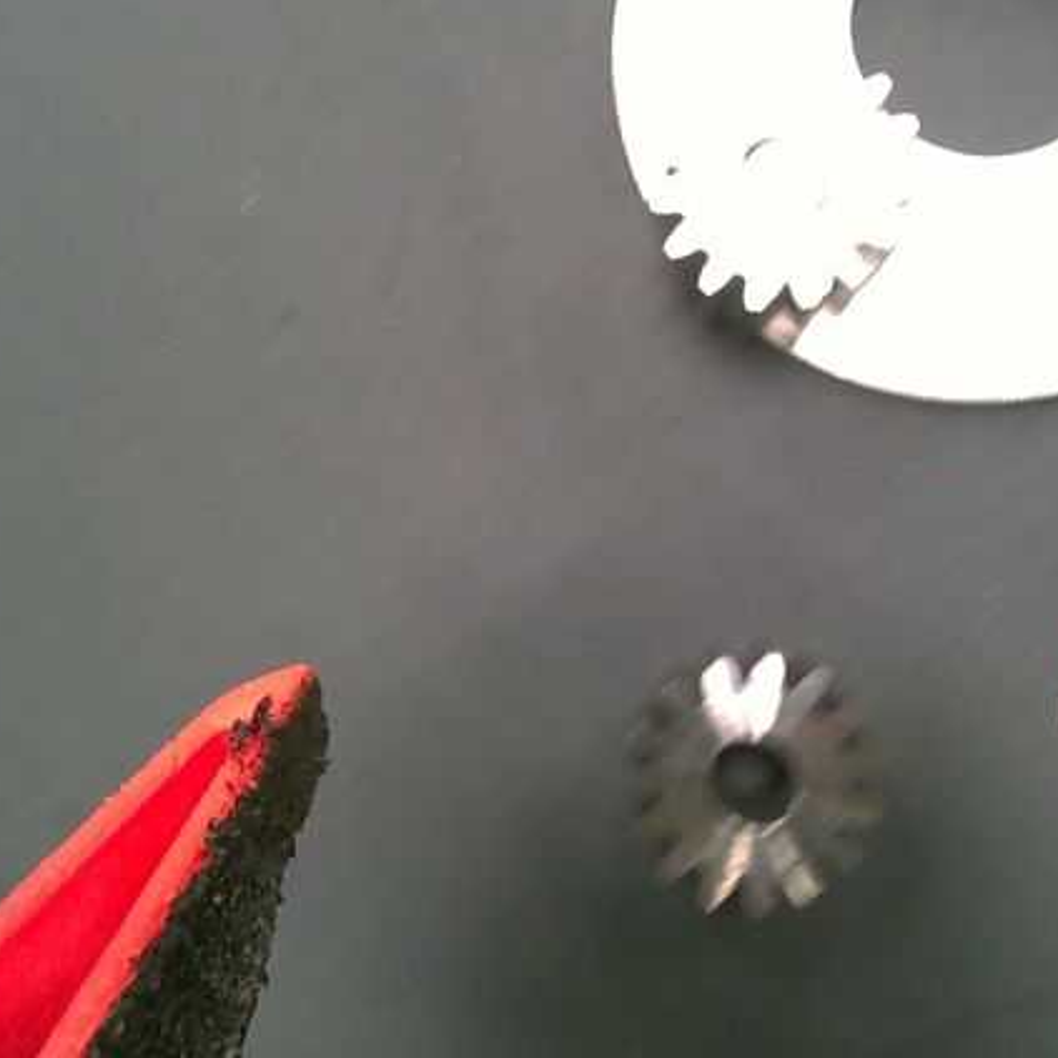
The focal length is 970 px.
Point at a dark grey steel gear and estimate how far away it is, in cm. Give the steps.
Position in the image: (760, 806)
Opposite edges: (726, 658), (781, 900)
Size in the image = sqrt((781 - 726)^2 + (900 - 658)^2) = 248 px
Real size ≈ 4.7 cm
Distance from the camera = focal length * real size / size in the image = 970 * 4.7 / 248 = 18.4 cm
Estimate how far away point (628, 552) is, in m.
0.18
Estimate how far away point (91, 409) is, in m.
0.19
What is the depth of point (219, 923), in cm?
7.4
